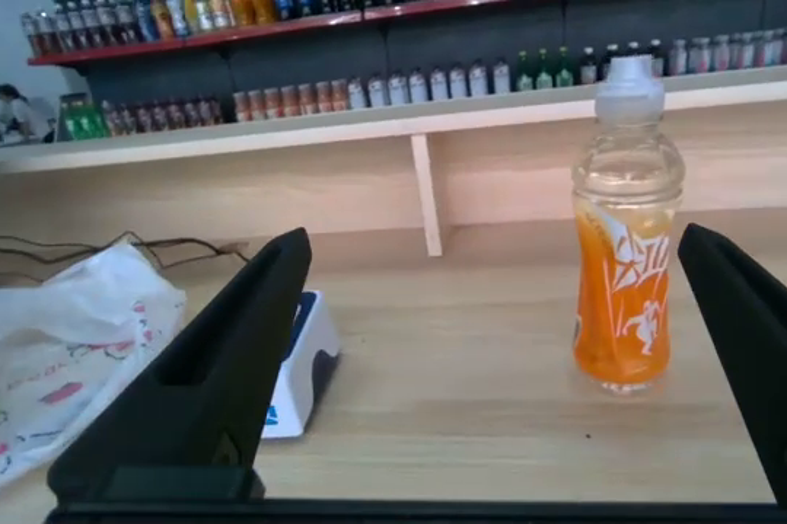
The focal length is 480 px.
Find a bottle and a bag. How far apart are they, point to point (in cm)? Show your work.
Bottle: at (628, 173), depth ≈ 27.3 cm
Bag: at (88, 326), depth ≈ 50.6 cm
Difference across the image ≈ 51.1 cm
Depth difference = 50.6 - 27.3 = 23.3 cm
Distance = √(difference across the image² + depth difference²) = √(51.1² + 23.3²) = 56.2 cm
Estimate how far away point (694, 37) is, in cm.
183.0
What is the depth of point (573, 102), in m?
0.516
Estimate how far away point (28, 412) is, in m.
0.404
